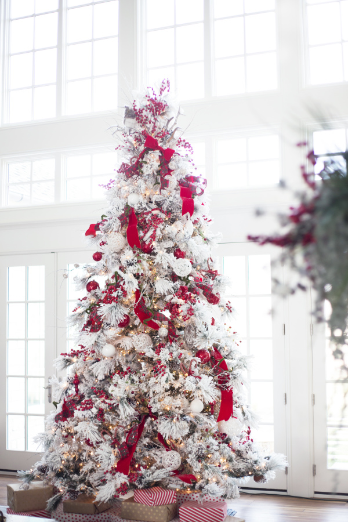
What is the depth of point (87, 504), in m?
2.760
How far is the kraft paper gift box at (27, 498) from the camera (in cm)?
286.5
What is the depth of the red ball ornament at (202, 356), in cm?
269.2
